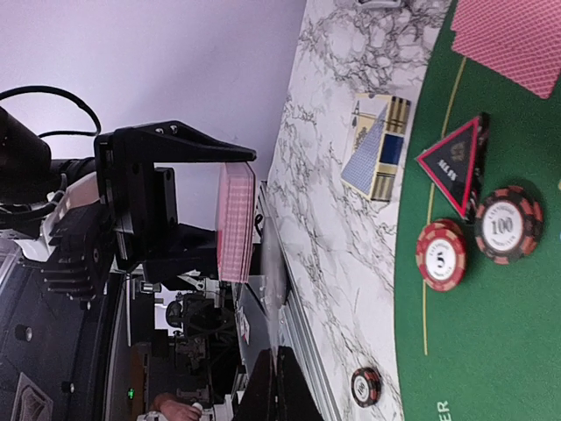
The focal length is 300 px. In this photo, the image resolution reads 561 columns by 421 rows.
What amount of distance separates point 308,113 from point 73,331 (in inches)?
184.90

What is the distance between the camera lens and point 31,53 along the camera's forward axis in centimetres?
42.6

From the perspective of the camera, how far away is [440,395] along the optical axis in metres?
0.160

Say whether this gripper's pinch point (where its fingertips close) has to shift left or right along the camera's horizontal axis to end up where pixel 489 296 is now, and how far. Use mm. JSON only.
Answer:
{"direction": "right", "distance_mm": 125}

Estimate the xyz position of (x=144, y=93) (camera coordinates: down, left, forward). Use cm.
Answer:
(-23.6, 26.4, 55.1)

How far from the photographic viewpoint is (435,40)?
0.184 meters

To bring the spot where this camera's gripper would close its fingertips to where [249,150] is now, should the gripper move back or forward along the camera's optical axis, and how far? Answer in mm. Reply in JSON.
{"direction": "forward", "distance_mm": 95}

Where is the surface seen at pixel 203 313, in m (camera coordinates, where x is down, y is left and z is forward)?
(1.112, 0.739, 3.027)

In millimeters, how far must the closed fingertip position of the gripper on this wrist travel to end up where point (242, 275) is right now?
76

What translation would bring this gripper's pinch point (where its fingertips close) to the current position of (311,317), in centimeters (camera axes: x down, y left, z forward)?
(9.8, -5.1, 30.1)

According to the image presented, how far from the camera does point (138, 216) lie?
0.190m

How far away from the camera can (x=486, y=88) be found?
0.475 ft

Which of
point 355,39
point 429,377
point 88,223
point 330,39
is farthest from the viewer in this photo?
point 330,39

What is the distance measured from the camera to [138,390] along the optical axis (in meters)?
3.845

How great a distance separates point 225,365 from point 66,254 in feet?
11.442

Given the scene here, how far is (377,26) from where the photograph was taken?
26.4cm

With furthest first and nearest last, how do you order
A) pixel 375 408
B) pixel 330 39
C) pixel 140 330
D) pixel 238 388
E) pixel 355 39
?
pixel 140 330 > pixel 238 388 > pixel 330 39 > pixel 355 39 > pixel 375 408

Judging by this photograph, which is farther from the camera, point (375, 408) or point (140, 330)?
point (140, 330)

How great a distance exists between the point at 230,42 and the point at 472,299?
0.573 meters

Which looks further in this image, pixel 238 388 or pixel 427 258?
pixel 238 388

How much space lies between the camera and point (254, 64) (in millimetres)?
563

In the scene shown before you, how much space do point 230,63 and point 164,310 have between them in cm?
305.5

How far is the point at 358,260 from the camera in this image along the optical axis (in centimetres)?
29.5

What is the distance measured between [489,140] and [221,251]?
172 millimetres

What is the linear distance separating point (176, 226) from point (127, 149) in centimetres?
9.3

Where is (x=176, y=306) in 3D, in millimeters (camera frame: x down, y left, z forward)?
(1014, 1004, 2920)

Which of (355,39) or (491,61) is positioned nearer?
(491,61)
